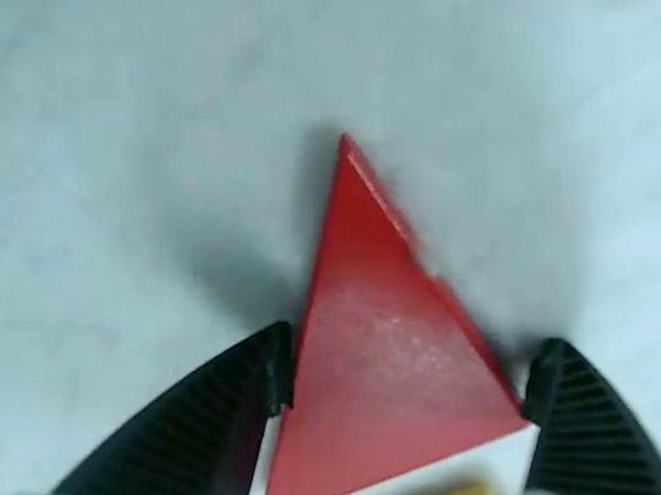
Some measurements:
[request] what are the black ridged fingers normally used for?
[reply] they're used for gripping and holding things.
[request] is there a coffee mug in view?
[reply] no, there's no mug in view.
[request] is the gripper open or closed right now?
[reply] it's open, with its two fingers spread well apart.
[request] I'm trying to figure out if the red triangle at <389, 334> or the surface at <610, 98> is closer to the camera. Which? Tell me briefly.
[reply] The surface at <610, 98> is nearer the lens.
